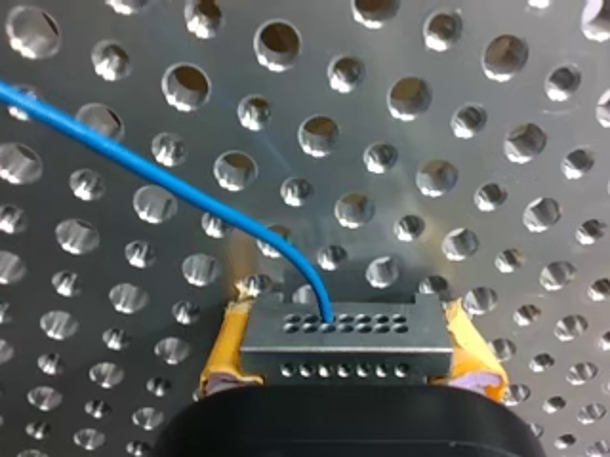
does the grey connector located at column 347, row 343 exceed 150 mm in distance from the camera Nope
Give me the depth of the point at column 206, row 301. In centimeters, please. 14.6 cm or so.
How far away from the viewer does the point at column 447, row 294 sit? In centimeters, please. That's 14.8 cm.
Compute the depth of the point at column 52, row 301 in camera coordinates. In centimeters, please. 14.5 cm.
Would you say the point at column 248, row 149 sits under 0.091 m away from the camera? Nope
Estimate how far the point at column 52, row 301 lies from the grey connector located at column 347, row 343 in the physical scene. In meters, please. Estimated: 0.080 m.
